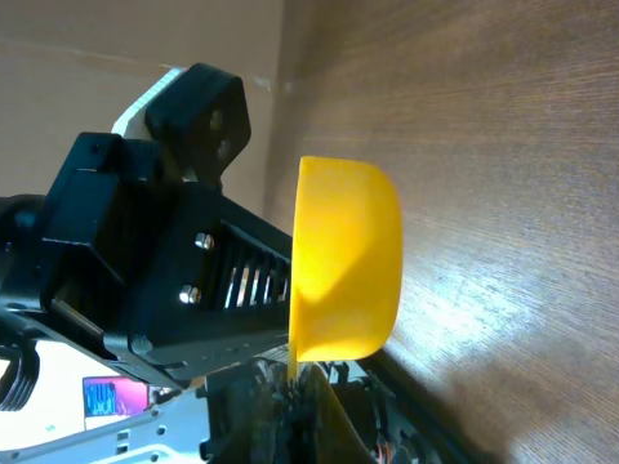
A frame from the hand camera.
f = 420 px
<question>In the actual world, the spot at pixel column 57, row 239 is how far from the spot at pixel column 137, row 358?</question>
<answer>0.046 m</answer>
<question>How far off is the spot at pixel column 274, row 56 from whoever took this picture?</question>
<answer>0.811 m</answer>
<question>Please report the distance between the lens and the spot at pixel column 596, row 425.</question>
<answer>0.221 m</answer>
